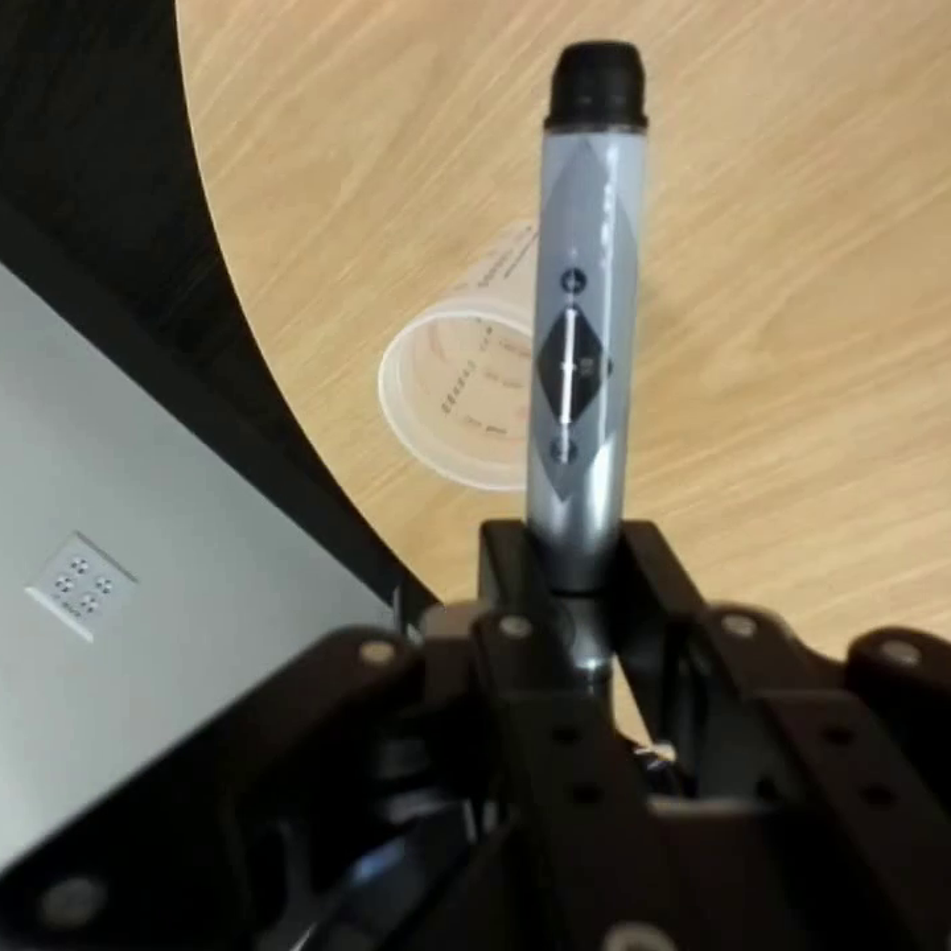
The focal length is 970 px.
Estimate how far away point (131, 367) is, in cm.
154.6
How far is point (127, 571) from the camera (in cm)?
139.9
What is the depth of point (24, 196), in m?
1.513
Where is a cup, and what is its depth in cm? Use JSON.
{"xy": [455, 396], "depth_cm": 44.5}
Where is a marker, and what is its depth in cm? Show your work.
Position in the image: (588, 304)
Endpoints: (535, 315), (634, 320)
Size in the image = √((634 − 535)² + (320 − 315)²) = 99 px
Actual size ≈ 1.5 cm
Distance = focal length × actual size ÷ size in the image = 970 × 1.5 ÷ 99 = 14.7 cm
